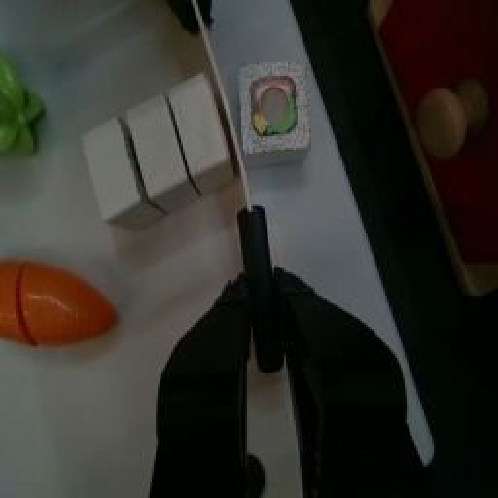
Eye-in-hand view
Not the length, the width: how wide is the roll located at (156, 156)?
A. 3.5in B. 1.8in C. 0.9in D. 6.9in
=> C
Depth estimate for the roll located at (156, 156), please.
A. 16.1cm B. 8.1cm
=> A
